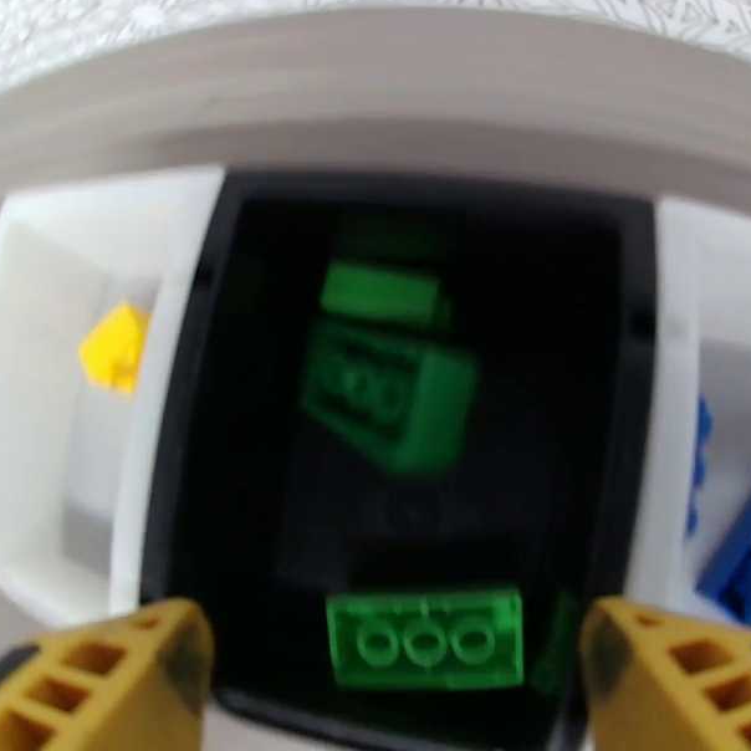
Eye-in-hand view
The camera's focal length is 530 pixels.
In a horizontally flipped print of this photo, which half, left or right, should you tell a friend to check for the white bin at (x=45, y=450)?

right

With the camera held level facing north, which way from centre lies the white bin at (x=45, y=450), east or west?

west

